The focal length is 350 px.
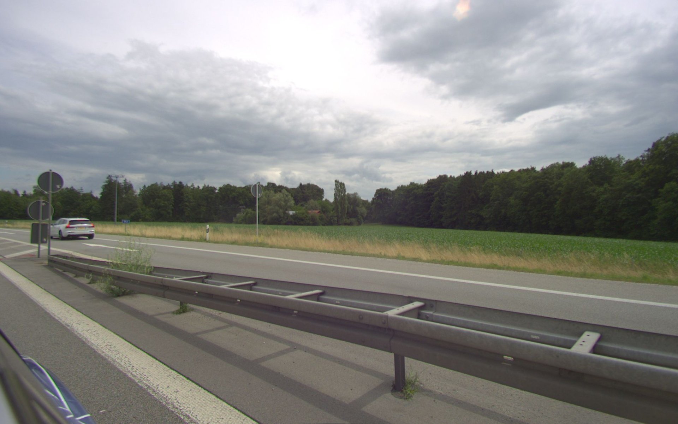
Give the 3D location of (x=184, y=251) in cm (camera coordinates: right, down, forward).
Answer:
(-667, 178, 1575)

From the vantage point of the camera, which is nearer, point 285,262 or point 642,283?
point 642,283

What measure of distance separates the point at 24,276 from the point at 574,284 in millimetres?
13457

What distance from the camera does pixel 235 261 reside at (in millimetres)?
12069

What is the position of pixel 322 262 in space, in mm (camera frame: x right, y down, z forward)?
(-369, 1680, 11861)

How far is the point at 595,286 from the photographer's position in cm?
777

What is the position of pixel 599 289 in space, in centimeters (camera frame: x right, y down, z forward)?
(563, 161, 747)

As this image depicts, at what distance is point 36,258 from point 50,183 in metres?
3.17

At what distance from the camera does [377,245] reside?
30432 mm

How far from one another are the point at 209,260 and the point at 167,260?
1688 millimetres

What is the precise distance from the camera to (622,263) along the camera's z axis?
2138cm

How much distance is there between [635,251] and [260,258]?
145 feet

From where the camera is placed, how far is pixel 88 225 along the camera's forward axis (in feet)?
70.8

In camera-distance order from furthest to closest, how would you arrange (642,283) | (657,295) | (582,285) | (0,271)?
(0,271) → (642,283) → (582,285) → (657,295)

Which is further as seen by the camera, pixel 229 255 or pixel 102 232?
pixel 102 232

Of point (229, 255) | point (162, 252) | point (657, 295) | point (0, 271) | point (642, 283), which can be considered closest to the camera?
point (657, 295)

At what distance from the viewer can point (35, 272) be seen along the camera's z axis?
9717 mm

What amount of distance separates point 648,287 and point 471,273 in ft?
11.8

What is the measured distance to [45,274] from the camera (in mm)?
9495

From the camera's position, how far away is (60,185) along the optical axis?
508 inches

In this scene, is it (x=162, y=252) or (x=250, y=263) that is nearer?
(x=250, y=263)

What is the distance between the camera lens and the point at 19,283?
8047 millimetres

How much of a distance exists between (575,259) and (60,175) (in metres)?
27.1
